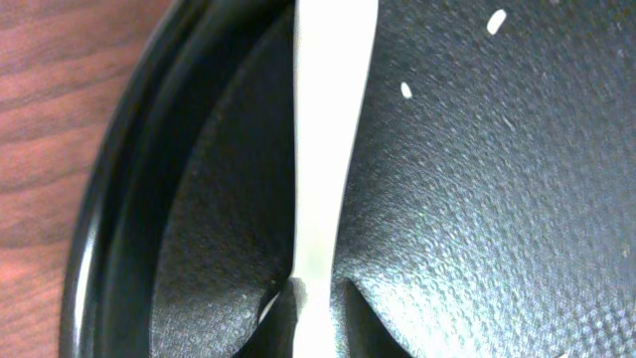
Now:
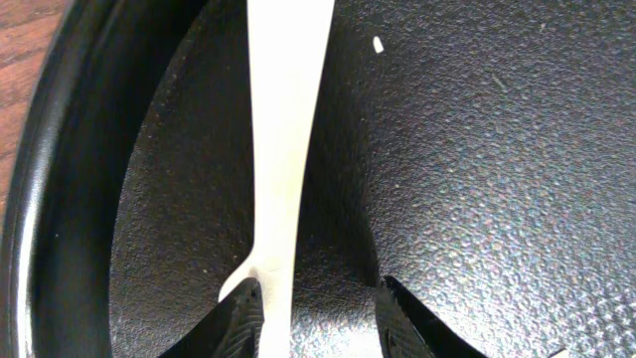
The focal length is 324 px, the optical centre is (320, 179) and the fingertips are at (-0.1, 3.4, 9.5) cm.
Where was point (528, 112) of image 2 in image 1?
[532, 148]
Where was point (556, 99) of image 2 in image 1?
[555, 137]
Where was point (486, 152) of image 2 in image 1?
[497, 183]
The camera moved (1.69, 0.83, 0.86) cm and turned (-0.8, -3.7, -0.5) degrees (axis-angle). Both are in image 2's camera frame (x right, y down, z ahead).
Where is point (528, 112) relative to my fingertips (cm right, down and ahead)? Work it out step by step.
Same point in image 1: (532, 148)
Lens distortion: small
Without the rotation = (532, 148) rotated by (0.8, 3.7, 0.5) degrees = (564, 144)
Disparity in x = 564 - 528 = 36 px
Pixels from centre = 564 - 320 = 244 px
Depth = (focal length * move right - pixels from centre * move ahead) / disparity = (324 * 1.69 - 244 * 0.86) / 36 = (547.56 - 209.84) / 36 = 337.72 / 36 = 9.4 cm
Right of the camera = (x - centre x) * depth / focal length = (528 - 320) * 9.4 / 324 = 6.0 cm
Down from the camera = (y - centre y) * depth / focal length = (112 - 179) * 9.4 / 324 = -1.9 cm
Offset = (right, down, depth) - fingertips = (6.0, -1.9, 9.4) - (-0.1, 3.4, 9.5) = (6.1, -5.3, -0.1) cm
Between the fingers? no
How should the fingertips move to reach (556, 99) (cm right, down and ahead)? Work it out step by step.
Same point in image 1: (555, 137)
Lens distortion: small
Without the rotation = (555, 137) rotated by (0.8, 3.7, 0.5) degrees = (589, 132)
Disparity in x = 589 - 556 = 33 px
Pixels from centre = 589 - 320 = 269 px
Depth = (focal length * move right - pixels from centre * move ahead) / disparity = (324 * 1.69 - 269 * 0.86) / 33 = (547.56 - 231.34) / 33 = 316.22 / 33 = 9.6 cm
Right of the camera = (x - centre x) * depth / focal length = (556 - 320) * 9.6 / 324 = 7.0 cm
Down from the camera = (y - centre y) * depth / focal length = (99 - 179) * 9.6 / 324 = -2.4 cm
Offset = (right, down, depth) - fingertips = (7.0, -2.4, 9.6) - (-0.1, 3.4, 9.5) = (7.1, -5.8, 0.1) cm
Between the fingers? no
